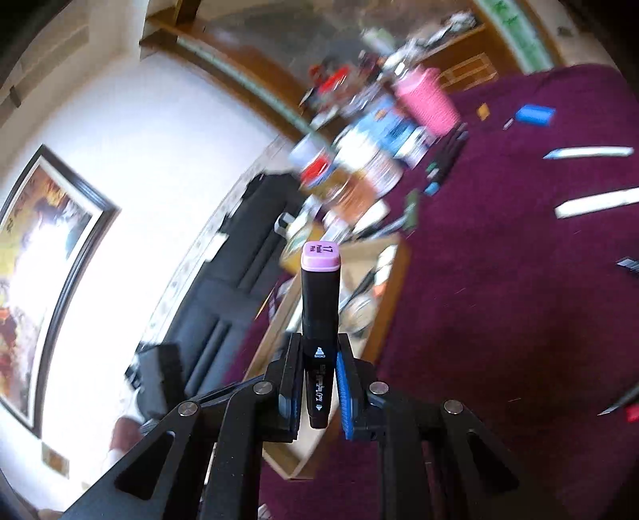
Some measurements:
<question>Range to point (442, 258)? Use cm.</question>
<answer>25.4 centimetres.</answer>
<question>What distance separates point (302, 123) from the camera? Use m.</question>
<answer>1.502 metres.</answer>
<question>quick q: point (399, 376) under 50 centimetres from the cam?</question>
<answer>Yep.</answer>
